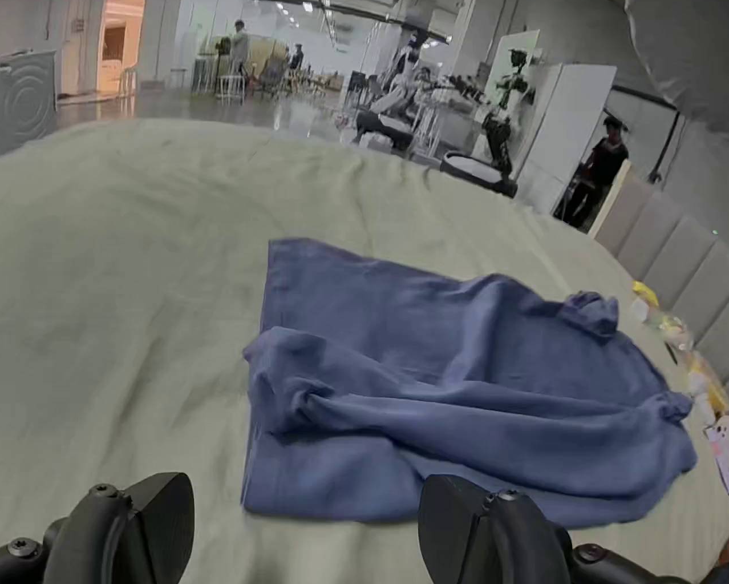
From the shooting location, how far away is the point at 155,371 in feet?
0.577

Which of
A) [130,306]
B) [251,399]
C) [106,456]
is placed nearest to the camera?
[106,456]

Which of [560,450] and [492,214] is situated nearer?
[560,450]

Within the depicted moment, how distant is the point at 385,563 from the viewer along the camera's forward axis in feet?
0.428

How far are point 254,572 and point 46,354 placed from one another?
0.203 meters

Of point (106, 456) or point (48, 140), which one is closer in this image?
point (106, 456)

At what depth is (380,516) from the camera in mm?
149

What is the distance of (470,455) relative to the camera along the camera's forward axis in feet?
0.600

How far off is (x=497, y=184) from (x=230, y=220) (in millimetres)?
2822

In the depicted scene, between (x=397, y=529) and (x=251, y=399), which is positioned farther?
(x=251, y=399)

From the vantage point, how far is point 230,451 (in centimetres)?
15.4

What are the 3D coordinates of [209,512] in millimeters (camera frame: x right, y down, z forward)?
(-74, 110, 123)

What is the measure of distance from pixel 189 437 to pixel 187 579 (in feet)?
0.264

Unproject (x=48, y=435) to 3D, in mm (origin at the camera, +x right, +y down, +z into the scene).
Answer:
(-182, 79, 112)

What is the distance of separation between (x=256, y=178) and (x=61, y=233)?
307mm

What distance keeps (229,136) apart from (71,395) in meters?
0.721

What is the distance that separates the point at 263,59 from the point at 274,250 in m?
6.586

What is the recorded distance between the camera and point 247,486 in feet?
0.461

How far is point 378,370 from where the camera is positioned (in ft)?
0.721

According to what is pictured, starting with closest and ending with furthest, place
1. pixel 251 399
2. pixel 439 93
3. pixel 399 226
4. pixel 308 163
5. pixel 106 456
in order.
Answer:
pixel 106 456 < pixel 251 399 < pixel 399 226 < pixel 308 163 < pixel 439 93

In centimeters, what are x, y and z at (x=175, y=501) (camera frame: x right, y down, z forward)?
(-5.7, 6.5, 7.5)

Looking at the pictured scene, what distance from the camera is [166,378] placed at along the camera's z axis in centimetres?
17.5

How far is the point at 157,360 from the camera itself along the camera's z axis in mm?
182
